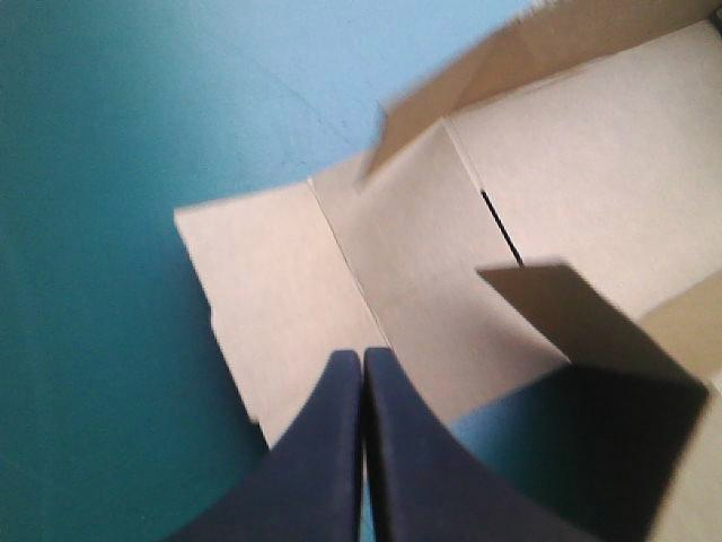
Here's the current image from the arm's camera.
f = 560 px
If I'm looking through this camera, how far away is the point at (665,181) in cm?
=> 39.3 cm
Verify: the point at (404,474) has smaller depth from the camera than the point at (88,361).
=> yes
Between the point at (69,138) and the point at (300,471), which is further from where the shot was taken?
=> the point at (69,138)
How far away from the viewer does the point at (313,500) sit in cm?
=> 6.6 cm
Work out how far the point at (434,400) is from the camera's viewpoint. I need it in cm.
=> 35.2 cm
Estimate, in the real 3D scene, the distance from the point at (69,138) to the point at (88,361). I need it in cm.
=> 14.8 cm
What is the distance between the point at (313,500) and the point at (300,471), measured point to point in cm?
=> 0.8 cm
